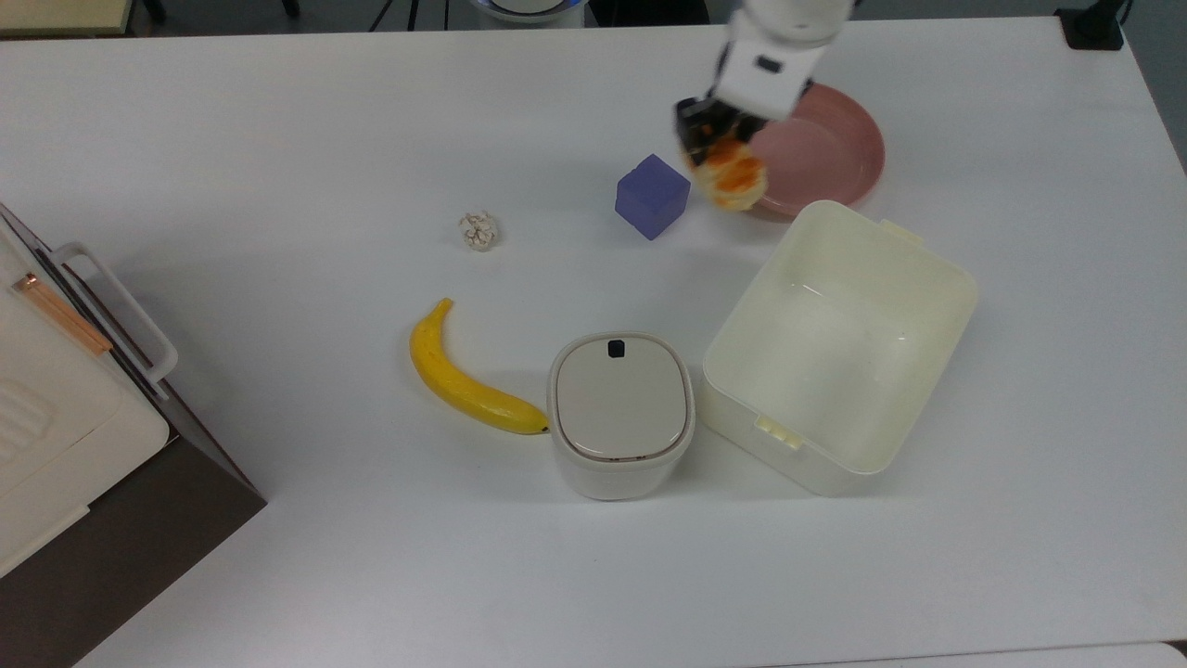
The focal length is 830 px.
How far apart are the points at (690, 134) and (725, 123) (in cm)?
3.5
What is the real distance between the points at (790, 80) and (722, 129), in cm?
14.3
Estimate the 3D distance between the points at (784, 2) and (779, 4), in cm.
0.5
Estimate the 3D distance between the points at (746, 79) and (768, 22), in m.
0.04
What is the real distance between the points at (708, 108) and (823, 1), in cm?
17.2
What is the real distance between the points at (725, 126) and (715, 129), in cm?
1.1
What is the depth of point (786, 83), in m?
0.65
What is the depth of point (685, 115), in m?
0.76
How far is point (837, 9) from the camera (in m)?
0.62
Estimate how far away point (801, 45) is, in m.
0.65
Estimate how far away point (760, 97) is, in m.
0.65
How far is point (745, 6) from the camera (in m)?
0.65
